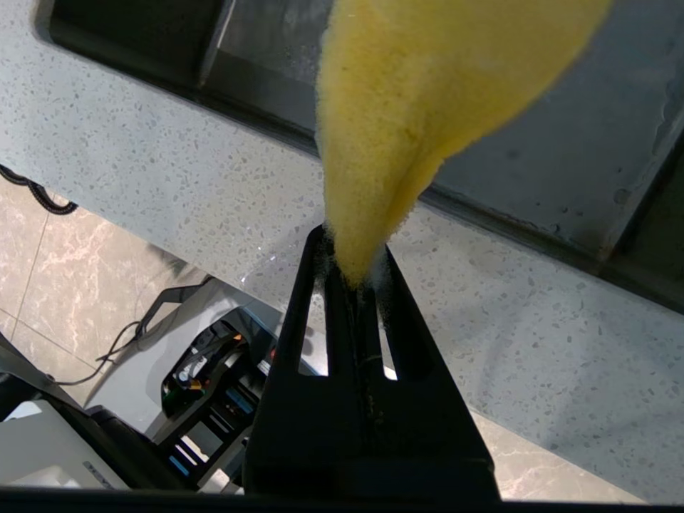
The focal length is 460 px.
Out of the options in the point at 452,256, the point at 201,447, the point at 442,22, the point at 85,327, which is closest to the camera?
the point at 442,22

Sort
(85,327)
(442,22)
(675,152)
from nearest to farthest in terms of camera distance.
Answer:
(442,22) → (675,152) → (85,327)

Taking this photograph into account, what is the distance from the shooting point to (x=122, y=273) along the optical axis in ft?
4.49

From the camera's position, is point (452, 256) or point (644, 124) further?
point (644, 124)

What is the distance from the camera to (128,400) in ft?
3.51

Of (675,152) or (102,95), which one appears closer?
(102,95)

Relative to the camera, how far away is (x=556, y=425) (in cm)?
27.3

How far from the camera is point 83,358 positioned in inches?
56.12

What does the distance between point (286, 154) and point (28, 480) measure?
0.28 metres

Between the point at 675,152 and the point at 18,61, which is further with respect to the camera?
the point at 675,152

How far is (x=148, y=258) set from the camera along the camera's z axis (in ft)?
4.40

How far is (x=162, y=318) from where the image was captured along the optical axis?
106.7 cm

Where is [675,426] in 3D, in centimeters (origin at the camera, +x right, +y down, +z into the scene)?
(18.0, 9.2, 26.2)

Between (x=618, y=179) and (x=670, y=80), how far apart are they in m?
0.09

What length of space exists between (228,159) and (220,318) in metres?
0.78

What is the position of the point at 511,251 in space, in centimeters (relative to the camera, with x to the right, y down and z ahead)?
(9.6, -0.3, 27.0)

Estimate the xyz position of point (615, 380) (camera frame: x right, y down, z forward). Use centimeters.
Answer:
(15.1, 6.9, 26.5)

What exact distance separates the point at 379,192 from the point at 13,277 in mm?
1786

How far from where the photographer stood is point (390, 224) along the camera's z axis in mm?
94

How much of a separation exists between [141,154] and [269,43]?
0.26 metres

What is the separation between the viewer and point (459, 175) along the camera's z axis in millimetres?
485

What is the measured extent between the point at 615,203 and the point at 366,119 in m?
0.44

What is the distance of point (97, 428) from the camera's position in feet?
1.40
